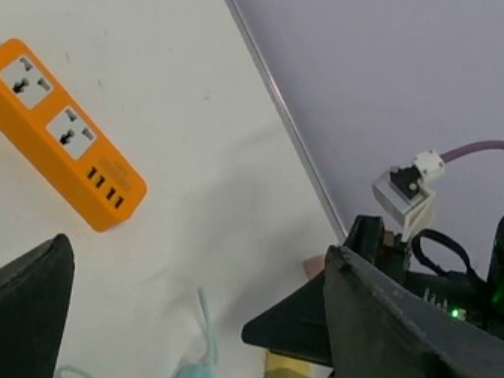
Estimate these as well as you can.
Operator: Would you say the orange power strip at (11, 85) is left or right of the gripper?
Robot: Left.
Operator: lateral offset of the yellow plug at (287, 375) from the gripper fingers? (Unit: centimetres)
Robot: 6.7 cm right.
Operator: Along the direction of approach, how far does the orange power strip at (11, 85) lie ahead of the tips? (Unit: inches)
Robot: 9.4 in.
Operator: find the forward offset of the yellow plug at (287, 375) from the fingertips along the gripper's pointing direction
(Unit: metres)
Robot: 0.132 m.
